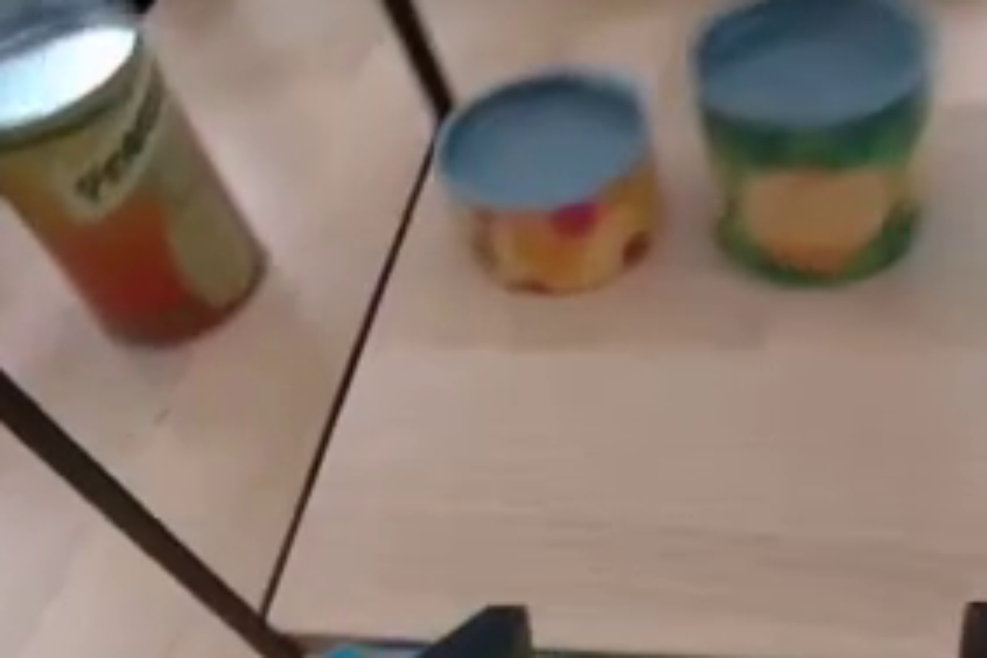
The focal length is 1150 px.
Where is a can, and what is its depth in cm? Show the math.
Pixel: (71, 120)
Edges: (33, 226), (194, 135)
Apparent size = √((194 - 33)² + (226 - 135)²) = 185 px
Actual size ≈ 5.8 cm
Depth = focal length × actual size / apparent size = 1150 × 5.8 / 185 = 36.1 cm
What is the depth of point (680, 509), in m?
0.28
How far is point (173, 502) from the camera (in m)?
0.37
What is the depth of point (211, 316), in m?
0.41
